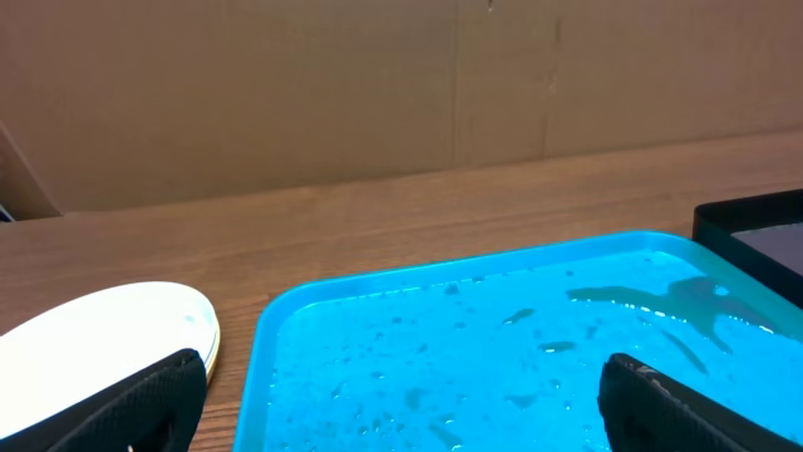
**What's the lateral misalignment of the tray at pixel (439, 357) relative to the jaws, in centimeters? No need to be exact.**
The left/right displacement of the tray at pixel (439, 357) relative to the tool tip is 3 cm to the right.

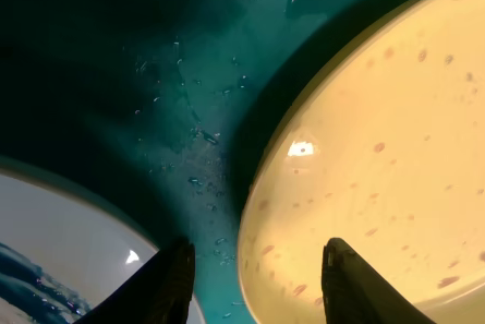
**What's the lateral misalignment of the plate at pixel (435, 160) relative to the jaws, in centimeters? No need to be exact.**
The left/right displacement of the plate at pixel (435, 160) relative to the tool tip is 7 cm to the right.

